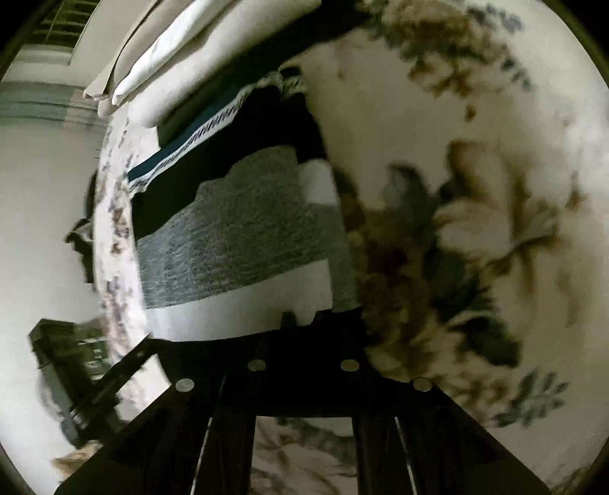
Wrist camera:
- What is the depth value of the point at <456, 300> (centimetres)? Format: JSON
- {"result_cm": 12.6}
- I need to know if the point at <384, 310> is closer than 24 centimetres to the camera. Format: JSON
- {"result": true}
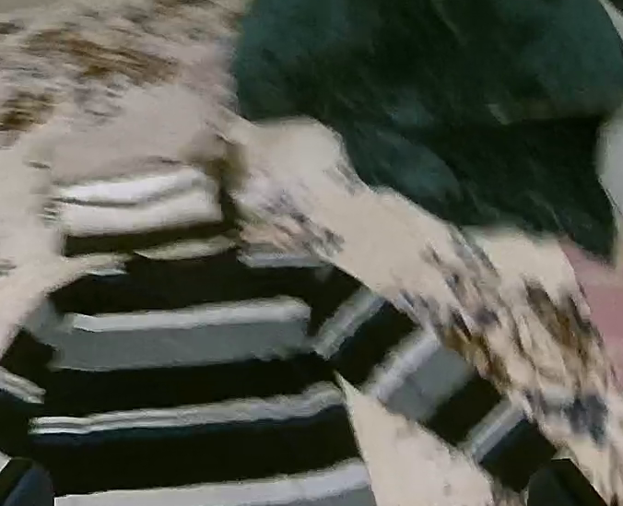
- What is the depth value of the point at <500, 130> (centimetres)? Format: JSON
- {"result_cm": 109.8}
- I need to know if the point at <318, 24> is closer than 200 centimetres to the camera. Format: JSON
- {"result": true}
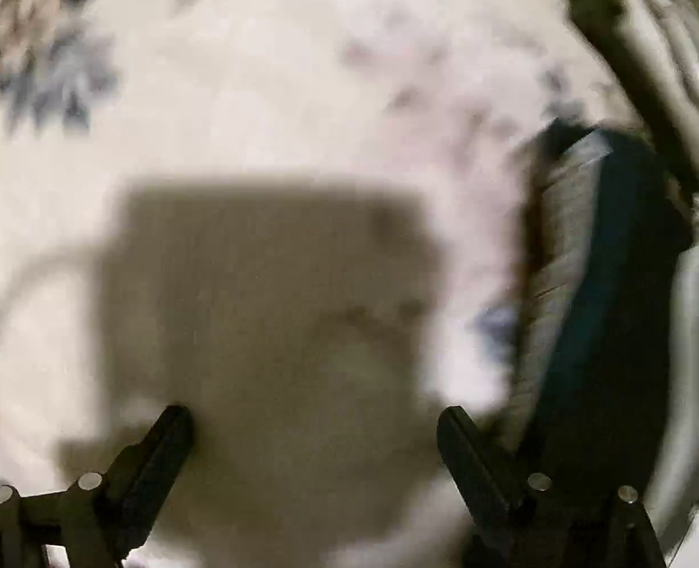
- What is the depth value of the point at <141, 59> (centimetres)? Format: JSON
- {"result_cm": 10.4}
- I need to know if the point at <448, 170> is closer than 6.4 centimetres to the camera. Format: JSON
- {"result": false}
